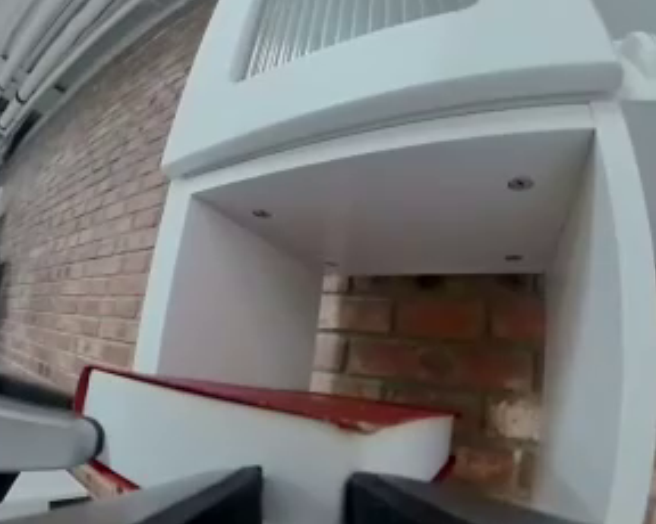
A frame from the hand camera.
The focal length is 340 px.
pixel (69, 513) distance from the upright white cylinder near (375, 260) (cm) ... No upright white cylinder in view.
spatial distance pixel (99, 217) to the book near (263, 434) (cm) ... 112
